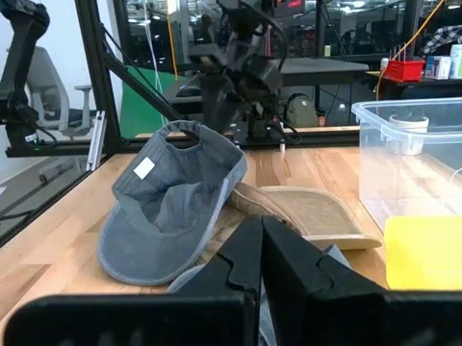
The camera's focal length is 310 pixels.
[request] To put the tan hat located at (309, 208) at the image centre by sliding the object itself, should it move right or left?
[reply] left
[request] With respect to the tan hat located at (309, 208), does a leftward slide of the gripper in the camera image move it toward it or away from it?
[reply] away from it
